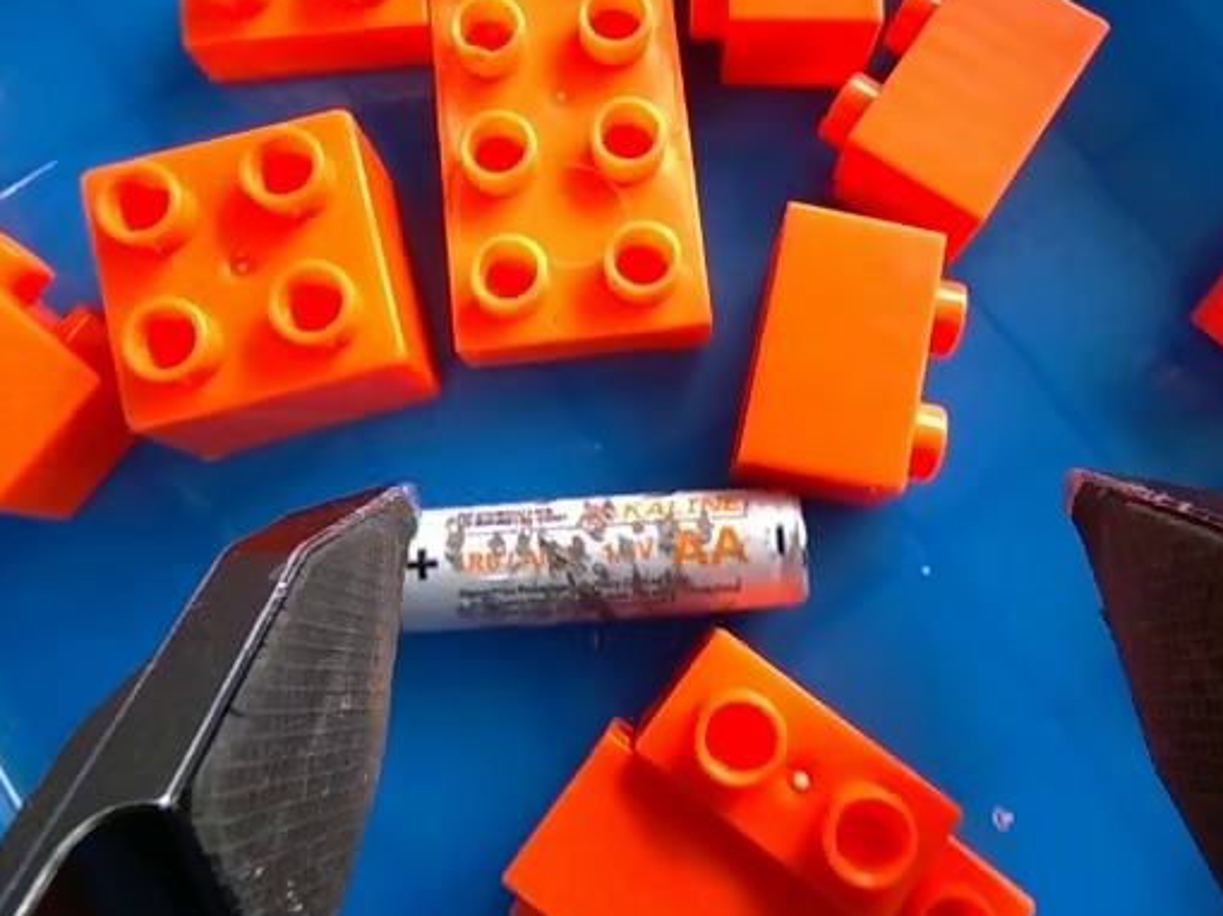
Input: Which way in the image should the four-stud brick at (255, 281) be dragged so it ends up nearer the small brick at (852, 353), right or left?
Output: right
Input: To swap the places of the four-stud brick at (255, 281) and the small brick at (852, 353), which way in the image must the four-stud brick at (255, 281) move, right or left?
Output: right
